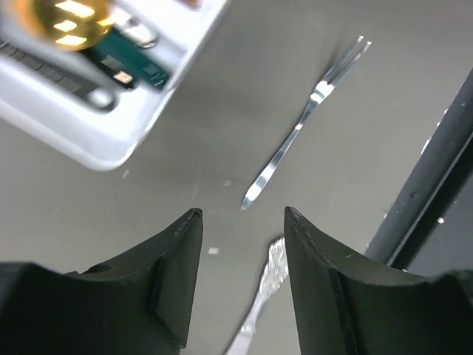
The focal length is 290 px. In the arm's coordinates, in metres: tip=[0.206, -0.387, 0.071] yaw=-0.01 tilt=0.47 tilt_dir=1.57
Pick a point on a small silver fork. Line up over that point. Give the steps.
Small silver fork: at (324, 88)
Going straight down, the gripper lands at: (243, 173)
Gap right in the image ≈ 0.050 m
Gap up in the image ≈ 0.057 m
Image right, in the arm's axes = (cos(yaw), sin(yaw)) = (cos(-0.01), sin(-0.01)) = (1.000, -0.010)
Image up, in the arm's axes = (-sin(yaw), cos(yaw)) = (0.010, 1.000)
Move = gap right × image right + gap up × image up = 0.050 × (1.000, -0.010) + 0.057 × (0.010, 1.000) = (0.051, 0.057) m
Goal = tip + move = (0.206, -0.387) + (0.051, 0.057) = (0.257, -0.330) m
Distance to move = √(0.051² + 0.057²) = 0.076 m
Already lined up (within 0.02 m)? 0.076 ≥ 0.02, so no
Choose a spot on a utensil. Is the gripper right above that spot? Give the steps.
Utensil: at (275, 274)
Going straight down, the gripper lands at: (243, 173)
Gap right in the image ≈ 0.026 m
Gap up in the image ≈ -0.093 m
Image right, in the arm's axes = (cos(yaw), sin(yaw)) = (cos(-0.01), sin(-0.01)) = (1.000, -0.010)
Image up, in the arm's axes = (-sin(yaw), cos(yaw)) = (0.010, 1.000)
Move = gap right × image right + gap up × image up = 0.026 × (1.000, -0.010) + (-0.093) × (0.010, 1.000) = (0.025, -0.093) m
Goal = tip + move = (0.206, -0.387) + (0.025, -0.093) = (0.231, -0.480) m
Distance to move = √(0.025² + (-0.093)²) = 0.096 m
Lined up (within 0.02 m)? 0.096 ≥ 0.02, so no
